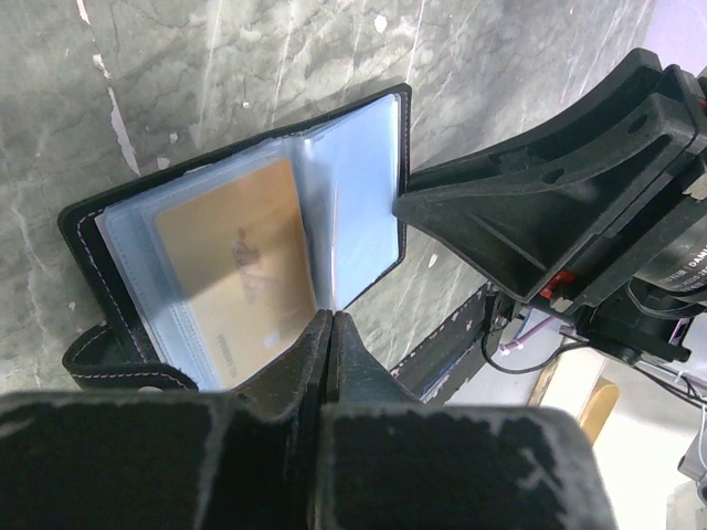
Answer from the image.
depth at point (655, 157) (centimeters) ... 14.8
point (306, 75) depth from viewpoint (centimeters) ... 16.5
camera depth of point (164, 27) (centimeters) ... 12.2
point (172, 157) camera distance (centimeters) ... 13.9
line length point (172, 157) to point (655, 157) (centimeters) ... 16.3
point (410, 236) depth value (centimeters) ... 26.7
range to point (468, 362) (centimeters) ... 43.4
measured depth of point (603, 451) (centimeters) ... 96.6
